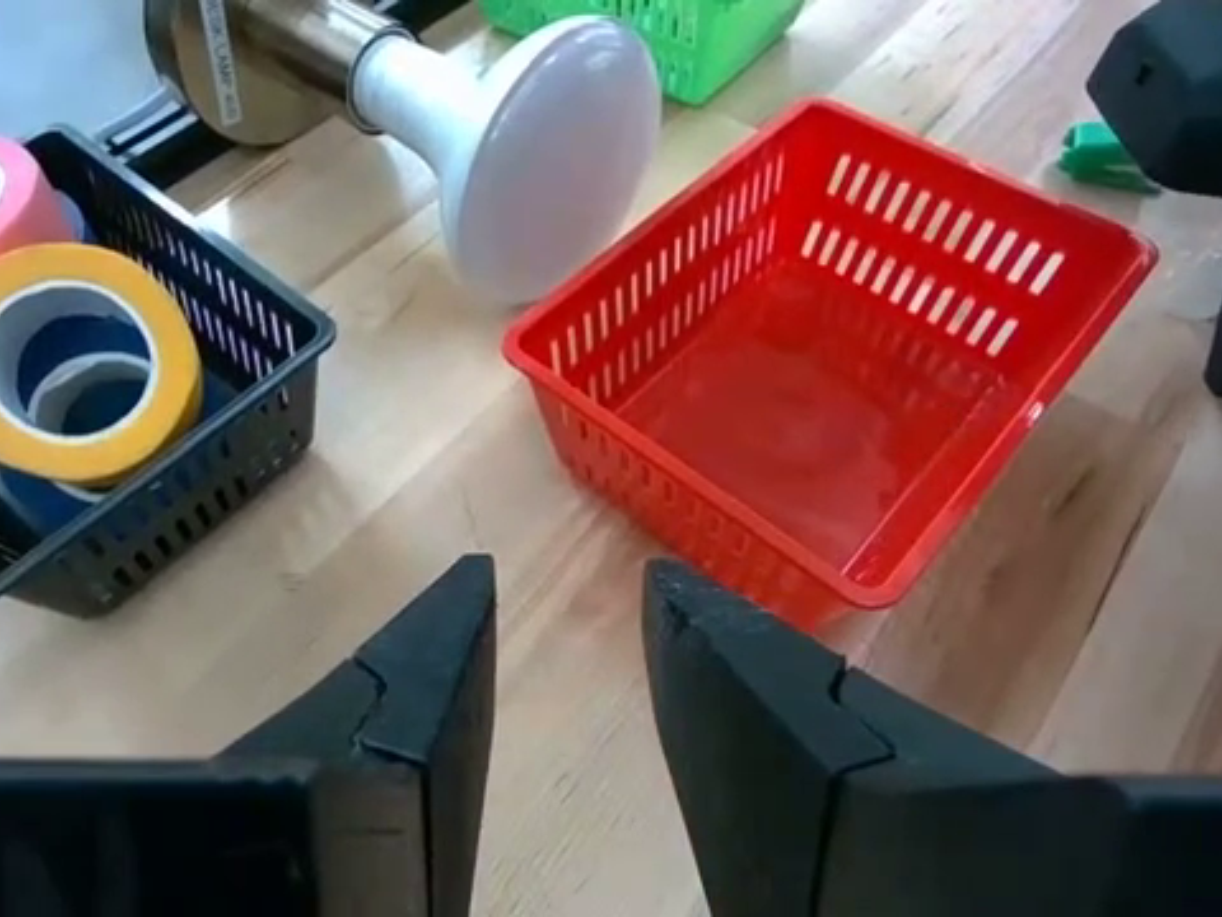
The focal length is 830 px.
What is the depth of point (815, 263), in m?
0.302
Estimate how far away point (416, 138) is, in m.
0.282
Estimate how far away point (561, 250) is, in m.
0.284
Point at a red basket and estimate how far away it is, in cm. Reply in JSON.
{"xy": [798, 365], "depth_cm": 28.3}
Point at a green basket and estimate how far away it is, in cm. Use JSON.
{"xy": [706, 42], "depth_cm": 34.3}
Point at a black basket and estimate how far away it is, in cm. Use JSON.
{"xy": [62, 584], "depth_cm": 21.0}
